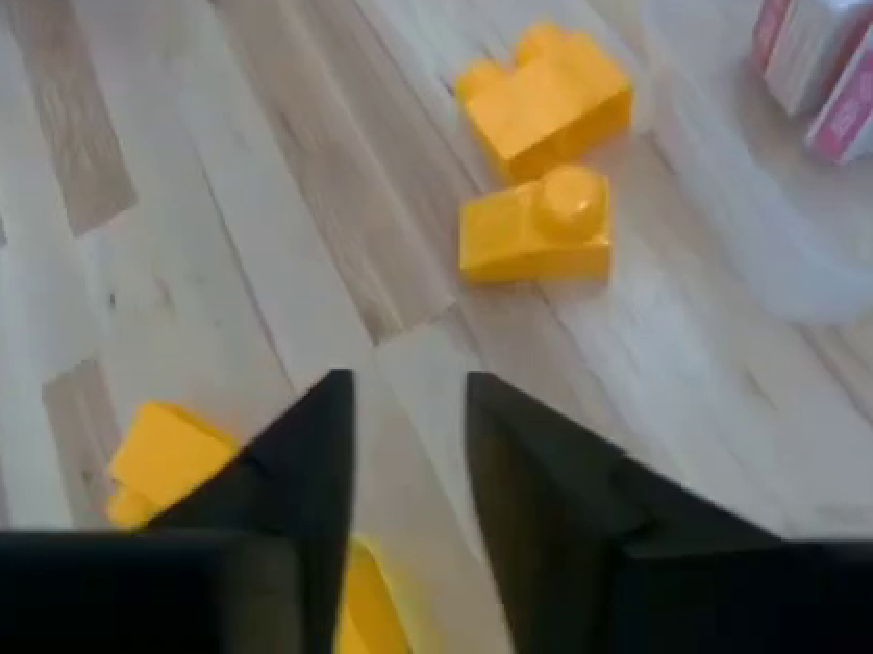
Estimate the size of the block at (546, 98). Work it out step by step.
True span ~ 6.6 cm
Endpoints: (479, 138), (612, 59)
Span in pixels = sqrt((612 - 479)**2 + (138 - 59)**2) = 155 px
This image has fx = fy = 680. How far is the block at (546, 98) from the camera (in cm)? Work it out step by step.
Distance from the camera = focal length * true span / span in pixels = 680 * 6.6 / 155 = 29.0 cm
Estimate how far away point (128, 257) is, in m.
0.383
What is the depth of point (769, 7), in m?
0.268
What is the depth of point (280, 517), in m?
0.062
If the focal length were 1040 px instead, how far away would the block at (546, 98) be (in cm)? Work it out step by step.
Distance from the camera = focal length * true span / span in pixels = 1040 * 6.6 / 155 = 44.3 cm
